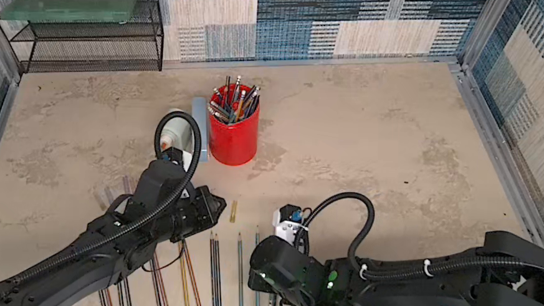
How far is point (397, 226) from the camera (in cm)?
94.9
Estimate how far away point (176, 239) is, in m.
0.733
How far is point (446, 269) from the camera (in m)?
0.518
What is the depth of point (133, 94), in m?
1.172
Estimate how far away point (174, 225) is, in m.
0.719
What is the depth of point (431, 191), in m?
0.994
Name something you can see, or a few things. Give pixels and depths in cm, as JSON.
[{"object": "dark blue pencil clear cap", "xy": [210, 236], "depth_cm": 93.4}, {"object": "red pencil holder cup", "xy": [233, 108], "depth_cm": 96.0}]
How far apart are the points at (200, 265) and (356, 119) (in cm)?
50.6
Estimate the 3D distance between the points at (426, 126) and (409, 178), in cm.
15.8
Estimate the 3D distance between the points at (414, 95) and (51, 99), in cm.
89.8
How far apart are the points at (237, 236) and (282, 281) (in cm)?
27.0
